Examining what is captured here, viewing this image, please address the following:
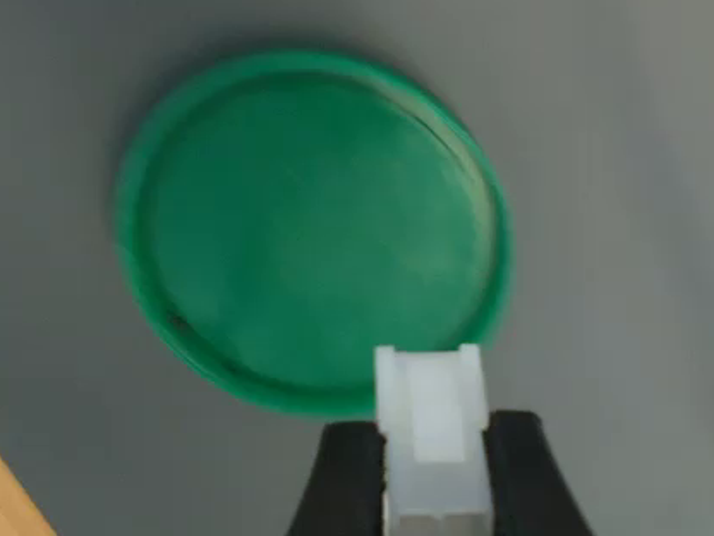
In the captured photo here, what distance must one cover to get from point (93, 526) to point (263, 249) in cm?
9.7

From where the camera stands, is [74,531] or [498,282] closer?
[498,282]

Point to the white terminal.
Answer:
(431, 445)

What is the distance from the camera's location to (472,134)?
0.727 ft

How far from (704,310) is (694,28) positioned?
0.066 metres

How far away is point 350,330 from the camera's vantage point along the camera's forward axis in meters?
0.243

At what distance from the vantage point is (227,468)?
269mm

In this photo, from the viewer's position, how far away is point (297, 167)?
0.740ft

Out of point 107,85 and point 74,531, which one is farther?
point 74,531

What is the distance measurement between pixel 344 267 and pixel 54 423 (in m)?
0.088

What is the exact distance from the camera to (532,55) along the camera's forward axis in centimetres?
21.2

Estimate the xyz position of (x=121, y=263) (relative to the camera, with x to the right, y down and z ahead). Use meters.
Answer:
(-0.055, -0.001, 0.244)

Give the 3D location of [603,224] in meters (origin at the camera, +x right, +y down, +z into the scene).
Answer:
(0.054, -0.010, 0.229)

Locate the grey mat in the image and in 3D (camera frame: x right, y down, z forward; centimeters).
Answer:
(690, 60), at (6.8, -4.2, 21.0)

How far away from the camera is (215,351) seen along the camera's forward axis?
25.0 centimetres

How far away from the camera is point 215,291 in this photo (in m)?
0.242

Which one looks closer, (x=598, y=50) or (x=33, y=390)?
(x=598, y=50)

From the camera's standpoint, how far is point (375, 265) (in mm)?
234
